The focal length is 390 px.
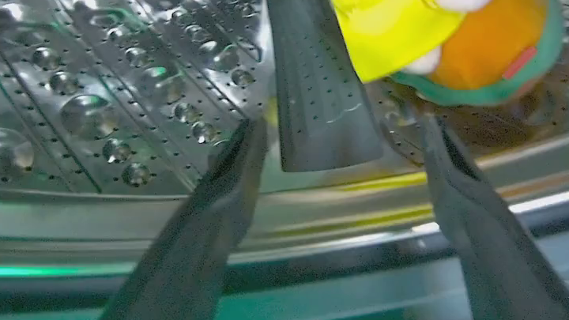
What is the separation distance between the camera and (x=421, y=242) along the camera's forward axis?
0.378 ft

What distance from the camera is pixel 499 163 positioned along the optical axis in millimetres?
125

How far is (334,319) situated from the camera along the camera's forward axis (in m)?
0.112

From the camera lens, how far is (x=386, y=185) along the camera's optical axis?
0.130 metres

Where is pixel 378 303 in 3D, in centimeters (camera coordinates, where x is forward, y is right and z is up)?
(11.1, 2.6, -4.0)

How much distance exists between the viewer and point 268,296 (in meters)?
0.116

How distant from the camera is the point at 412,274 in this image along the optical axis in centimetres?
11.2

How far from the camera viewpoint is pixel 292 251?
0.119m

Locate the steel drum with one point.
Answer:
(49, 29)

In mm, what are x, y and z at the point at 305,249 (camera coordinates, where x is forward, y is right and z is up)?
(119, 6, -26)

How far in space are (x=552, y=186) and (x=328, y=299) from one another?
0.076 metres

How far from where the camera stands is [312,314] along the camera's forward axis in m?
0.113
